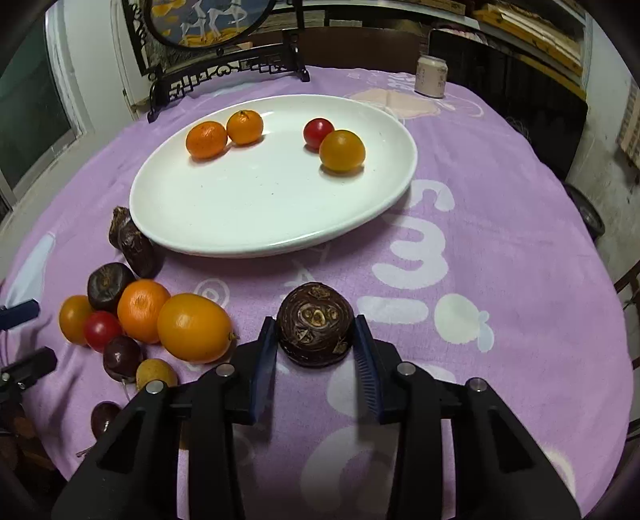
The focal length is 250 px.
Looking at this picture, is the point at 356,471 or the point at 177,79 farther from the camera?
the point at 177,79

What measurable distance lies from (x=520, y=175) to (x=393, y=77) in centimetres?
45.0

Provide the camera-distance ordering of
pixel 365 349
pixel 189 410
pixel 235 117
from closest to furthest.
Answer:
1. pixel 189 410
2. pixel 365 349
3. pixel 235 117

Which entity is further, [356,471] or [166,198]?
[166,198]

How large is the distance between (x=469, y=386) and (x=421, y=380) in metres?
0.018

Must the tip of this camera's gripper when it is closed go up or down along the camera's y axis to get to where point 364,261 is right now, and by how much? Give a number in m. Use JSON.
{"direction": "up", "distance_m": 0.036}

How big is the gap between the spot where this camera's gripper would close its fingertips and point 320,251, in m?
0.051

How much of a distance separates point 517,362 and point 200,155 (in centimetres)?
31.6

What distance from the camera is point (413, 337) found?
0.120 m

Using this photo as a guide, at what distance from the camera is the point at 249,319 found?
13.4 centimetres

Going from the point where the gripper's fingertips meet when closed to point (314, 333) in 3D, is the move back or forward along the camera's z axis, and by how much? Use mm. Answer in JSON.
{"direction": "back", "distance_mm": 22}

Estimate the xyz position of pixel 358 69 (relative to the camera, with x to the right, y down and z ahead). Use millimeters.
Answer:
(116, -531, 520)

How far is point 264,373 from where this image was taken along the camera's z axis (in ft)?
0.290

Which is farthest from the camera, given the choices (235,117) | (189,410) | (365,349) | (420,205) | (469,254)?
(235,117)

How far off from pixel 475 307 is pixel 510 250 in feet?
0.223

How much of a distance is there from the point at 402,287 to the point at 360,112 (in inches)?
8.06

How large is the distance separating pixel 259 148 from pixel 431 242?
0.618 ft

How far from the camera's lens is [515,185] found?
193 millimetres

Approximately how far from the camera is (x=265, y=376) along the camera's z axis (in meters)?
0.089

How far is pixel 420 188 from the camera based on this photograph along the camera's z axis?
0.190 meters

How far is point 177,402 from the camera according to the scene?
63 mm

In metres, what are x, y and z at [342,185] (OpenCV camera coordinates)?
(0.020, -0.060, 0.188)

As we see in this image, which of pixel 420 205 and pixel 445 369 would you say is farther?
pixel 420 205

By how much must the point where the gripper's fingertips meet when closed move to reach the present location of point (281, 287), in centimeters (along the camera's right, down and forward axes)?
(-2.2, -2.1, 1.5)

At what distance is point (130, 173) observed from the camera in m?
0.244

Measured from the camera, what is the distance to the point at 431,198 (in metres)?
0.182

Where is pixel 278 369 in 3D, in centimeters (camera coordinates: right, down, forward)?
(-2.0, 5.5, 11.7)
